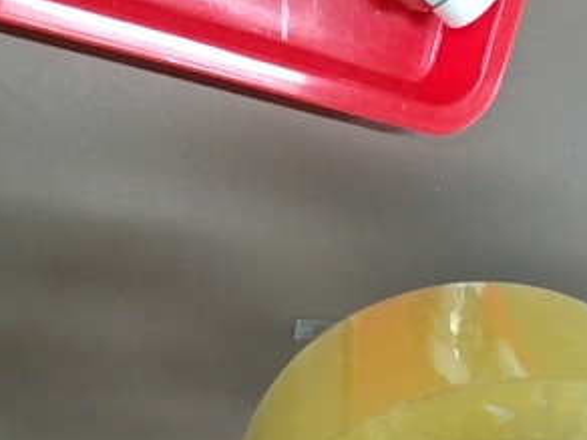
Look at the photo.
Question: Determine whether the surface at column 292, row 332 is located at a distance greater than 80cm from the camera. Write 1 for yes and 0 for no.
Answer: 0

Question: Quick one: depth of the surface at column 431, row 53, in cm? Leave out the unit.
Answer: 41.3

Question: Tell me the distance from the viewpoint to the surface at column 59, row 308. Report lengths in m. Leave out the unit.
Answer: 0.363

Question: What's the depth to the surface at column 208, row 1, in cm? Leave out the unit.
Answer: 36.2

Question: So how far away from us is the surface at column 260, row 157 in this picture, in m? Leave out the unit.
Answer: 0.389

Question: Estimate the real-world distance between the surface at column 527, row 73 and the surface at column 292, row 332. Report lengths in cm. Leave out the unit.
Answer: 19.5

